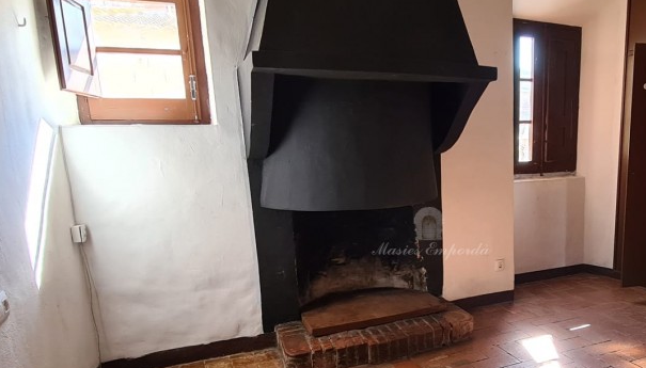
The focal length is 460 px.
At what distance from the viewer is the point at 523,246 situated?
4.02 m

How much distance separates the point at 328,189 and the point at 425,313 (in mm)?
1163

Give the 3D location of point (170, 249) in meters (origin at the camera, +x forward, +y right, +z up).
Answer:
(3.02, -0.86, -0.41)

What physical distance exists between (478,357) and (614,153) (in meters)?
2.49

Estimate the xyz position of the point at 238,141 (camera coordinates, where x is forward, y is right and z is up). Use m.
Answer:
(3.07, -0.47, 0.24)

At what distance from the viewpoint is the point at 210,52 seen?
119 inches

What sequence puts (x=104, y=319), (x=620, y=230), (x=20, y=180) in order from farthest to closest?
(x=620, y=230) → (x=104, y=319) → (x=20, y=180)

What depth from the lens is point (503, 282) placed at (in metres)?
3.55

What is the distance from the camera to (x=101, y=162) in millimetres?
2928

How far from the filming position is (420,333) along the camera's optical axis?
282 cm

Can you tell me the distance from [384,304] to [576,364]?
1.32 meters

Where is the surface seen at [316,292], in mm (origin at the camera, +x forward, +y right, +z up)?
(3354, -14, -800)

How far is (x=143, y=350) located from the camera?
120 inches

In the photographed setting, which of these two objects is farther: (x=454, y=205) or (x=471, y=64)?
(x=454, y=205)

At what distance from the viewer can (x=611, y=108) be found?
383 centimetres

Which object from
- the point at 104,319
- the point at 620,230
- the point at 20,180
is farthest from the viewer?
the point at 620,230

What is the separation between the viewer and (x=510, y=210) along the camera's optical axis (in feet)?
11.5

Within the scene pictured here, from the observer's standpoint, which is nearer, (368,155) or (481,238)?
(368,155)

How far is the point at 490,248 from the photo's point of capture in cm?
350

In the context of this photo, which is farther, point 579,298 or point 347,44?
point 579,298

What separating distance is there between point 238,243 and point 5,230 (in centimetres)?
127

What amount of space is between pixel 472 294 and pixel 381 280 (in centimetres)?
78

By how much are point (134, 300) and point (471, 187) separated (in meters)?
2.39
